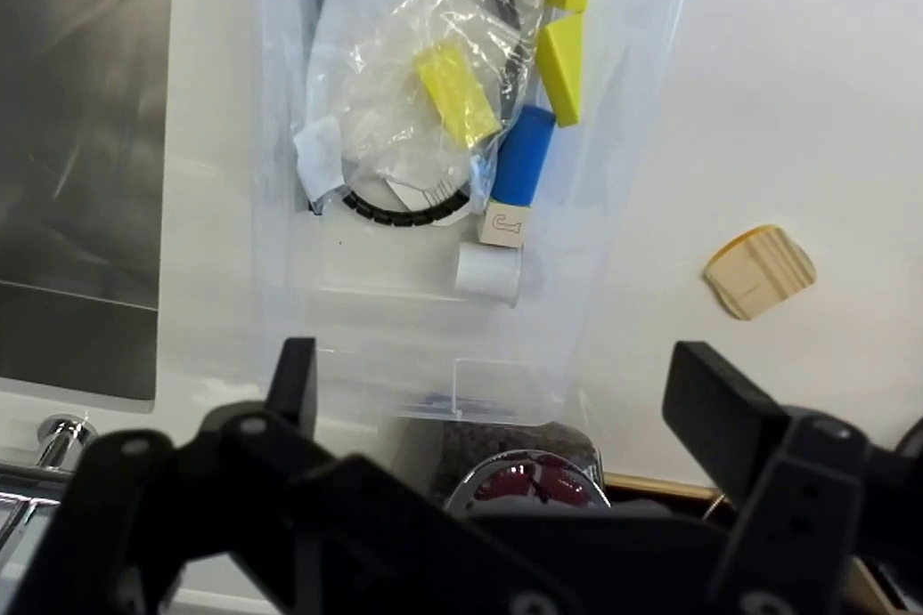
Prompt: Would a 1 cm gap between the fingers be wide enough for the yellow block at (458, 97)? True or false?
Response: false

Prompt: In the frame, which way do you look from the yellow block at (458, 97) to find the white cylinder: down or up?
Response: down

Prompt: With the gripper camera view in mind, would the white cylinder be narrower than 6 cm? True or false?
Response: true

